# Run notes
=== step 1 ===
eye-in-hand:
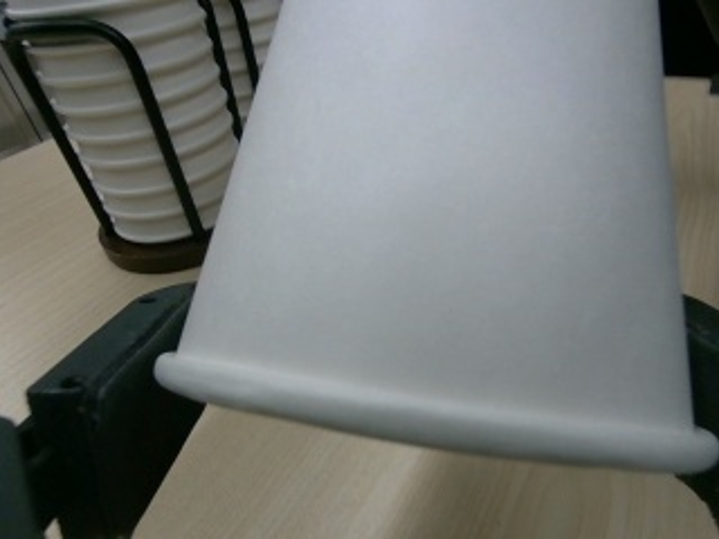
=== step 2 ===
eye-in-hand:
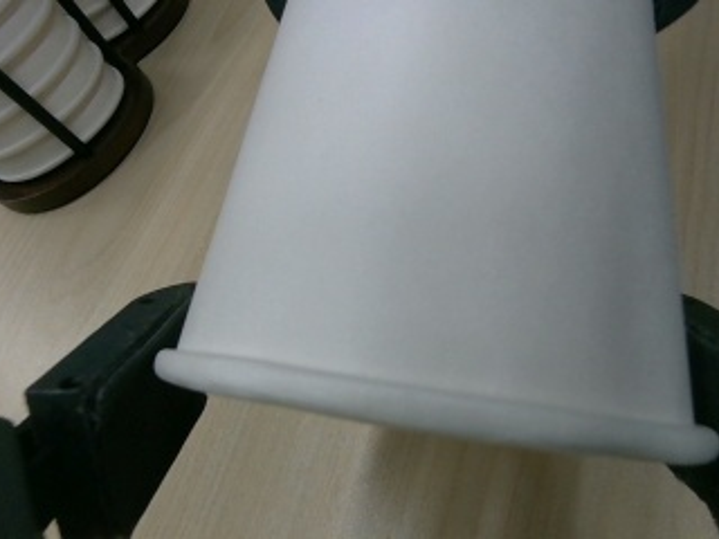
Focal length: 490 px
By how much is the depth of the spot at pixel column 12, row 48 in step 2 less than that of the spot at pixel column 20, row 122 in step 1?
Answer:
1.319 m
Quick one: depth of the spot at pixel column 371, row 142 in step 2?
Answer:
0.060 m
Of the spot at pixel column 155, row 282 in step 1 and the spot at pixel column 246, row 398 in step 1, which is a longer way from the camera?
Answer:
the spot at pixel column 155, row 282 in step 1
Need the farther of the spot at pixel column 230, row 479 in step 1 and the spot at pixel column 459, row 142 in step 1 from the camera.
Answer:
the spot at pixel column 230, row 479 in step 1
